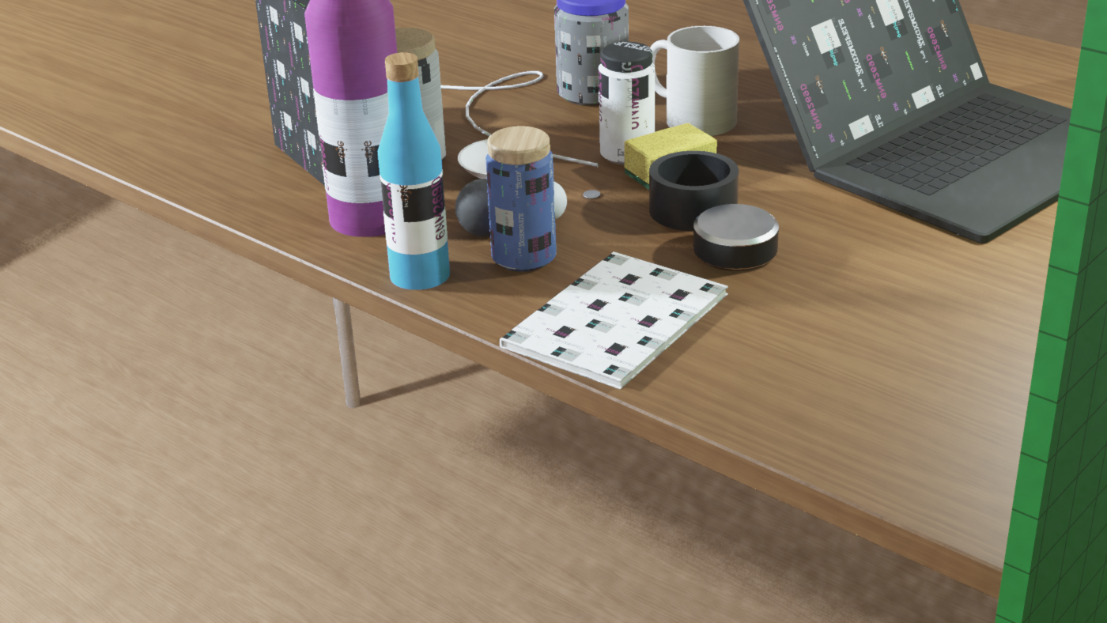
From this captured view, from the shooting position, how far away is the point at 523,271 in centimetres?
157.9

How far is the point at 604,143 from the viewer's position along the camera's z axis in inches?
69.85

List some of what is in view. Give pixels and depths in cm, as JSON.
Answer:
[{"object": "laptop", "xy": [911, 111], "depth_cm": 182.9}, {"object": "jar", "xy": [625, 96], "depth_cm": 172.9}]

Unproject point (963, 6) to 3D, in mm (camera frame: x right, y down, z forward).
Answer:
(1234, -917, 4745)

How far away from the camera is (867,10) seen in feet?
5.939

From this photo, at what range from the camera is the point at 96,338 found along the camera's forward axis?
327.6cm

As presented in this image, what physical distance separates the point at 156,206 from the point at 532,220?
47.5 cm

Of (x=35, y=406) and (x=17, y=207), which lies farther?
(x=17, y=207)

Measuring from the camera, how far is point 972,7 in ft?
15.541

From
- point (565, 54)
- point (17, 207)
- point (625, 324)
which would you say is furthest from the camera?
point (17, 207)

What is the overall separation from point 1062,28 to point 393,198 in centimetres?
353.7

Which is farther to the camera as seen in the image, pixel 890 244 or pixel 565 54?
pixel 565 54

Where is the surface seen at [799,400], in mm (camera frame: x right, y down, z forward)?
(213, 77, 1371)

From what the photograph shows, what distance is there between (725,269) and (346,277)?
379mm

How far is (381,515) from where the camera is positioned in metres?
2.742

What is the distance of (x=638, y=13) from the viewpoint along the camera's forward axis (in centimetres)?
218.5

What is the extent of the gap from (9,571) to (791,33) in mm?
1662

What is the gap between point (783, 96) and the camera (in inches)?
67.81
